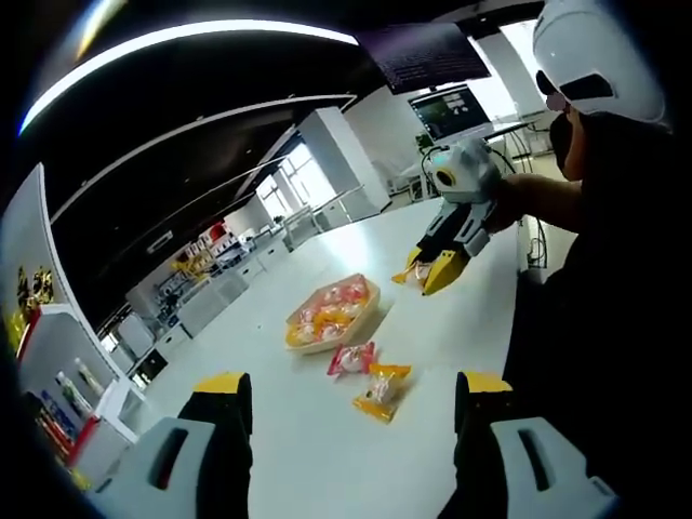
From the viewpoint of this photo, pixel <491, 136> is 0.59 m away.
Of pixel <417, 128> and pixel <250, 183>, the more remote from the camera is pixel <250, 183>.
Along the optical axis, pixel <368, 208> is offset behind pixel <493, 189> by 3.96 m.
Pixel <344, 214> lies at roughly 3.61 m from the camera.
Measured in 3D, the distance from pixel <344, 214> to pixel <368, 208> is 0.76 m.
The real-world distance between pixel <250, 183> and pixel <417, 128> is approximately 4.43 m.
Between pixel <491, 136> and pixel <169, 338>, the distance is 2.69 m.
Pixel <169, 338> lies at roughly 1.56 m from the camera.
